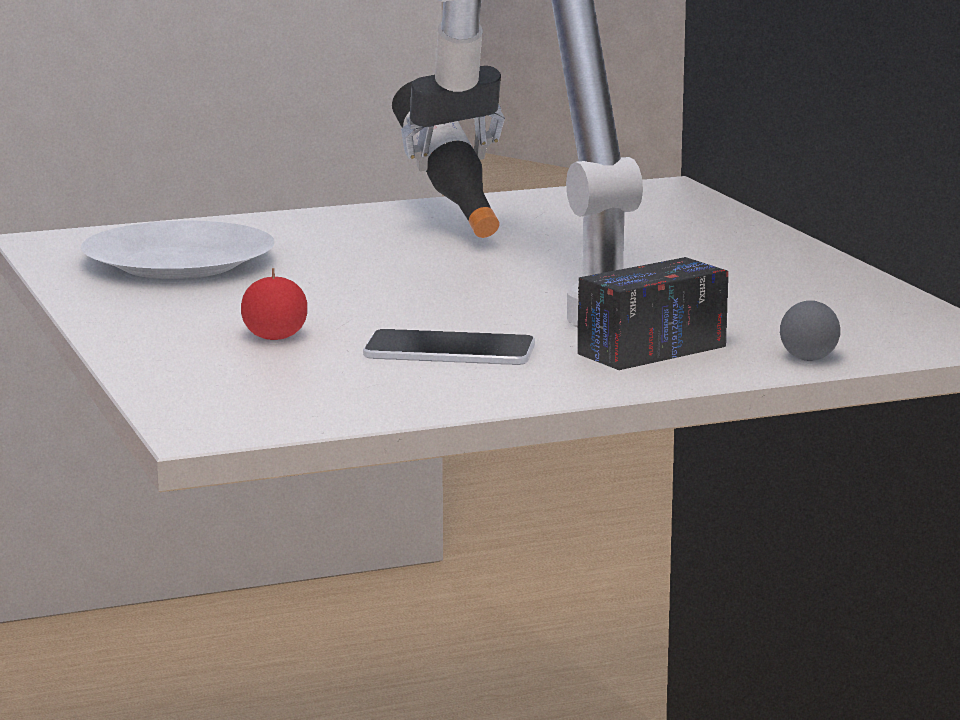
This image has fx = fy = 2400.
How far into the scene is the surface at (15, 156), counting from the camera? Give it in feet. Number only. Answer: 11.3
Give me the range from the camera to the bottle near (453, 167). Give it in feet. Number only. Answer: 8.8
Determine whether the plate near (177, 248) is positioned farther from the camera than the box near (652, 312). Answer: yes
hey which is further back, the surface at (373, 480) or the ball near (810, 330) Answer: surface at (373, 480)
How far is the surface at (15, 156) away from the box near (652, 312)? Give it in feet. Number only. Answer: 4.9
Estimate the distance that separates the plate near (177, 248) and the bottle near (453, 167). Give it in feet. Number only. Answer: 1.0
